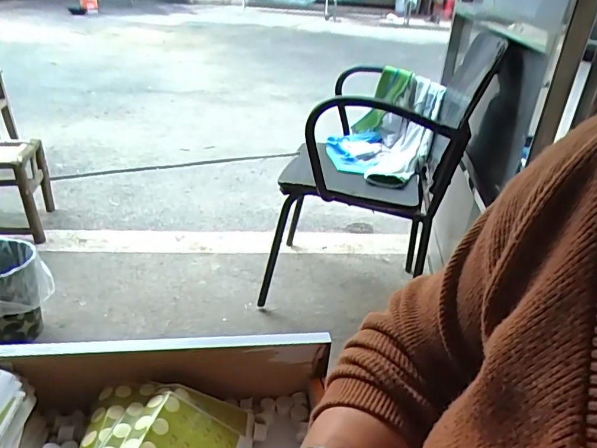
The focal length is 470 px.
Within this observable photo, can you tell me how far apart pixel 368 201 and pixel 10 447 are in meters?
1.002

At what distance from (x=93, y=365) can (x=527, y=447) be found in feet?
1.184

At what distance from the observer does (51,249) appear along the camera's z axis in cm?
166.6

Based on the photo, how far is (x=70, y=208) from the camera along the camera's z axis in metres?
1.917

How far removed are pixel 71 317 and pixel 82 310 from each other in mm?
40

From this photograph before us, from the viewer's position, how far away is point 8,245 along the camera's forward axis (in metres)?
1.274

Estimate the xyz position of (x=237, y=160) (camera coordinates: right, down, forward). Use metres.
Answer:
(-0.330, -0.343, 2.547)

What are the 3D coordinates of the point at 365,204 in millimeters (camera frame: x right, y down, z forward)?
(176, -52, 1248)

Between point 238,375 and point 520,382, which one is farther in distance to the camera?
point 238,375

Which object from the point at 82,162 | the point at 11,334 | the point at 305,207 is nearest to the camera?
the point at 11,334

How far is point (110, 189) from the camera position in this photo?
2060mm

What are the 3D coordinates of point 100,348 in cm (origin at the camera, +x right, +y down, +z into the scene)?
(-17.8, 11.2, 42.4)

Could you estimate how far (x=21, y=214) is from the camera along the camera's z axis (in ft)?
6.030

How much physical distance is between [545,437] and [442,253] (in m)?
1.470

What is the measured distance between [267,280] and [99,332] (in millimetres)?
524

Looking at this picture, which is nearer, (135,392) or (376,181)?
(135,392)

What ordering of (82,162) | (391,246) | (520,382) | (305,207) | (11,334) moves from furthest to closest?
(82,162)
(305,207)
(391,246)
(11,334)
(520,382)

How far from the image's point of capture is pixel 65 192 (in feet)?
6.570

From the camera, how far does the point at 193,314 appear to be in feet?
4.786

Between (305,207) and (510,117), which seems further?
(305,207)

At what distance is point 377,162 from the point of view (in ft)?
4.852

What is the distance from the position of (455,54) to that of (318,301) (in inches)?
40.59

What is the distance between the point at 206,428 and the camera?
0.414 meters
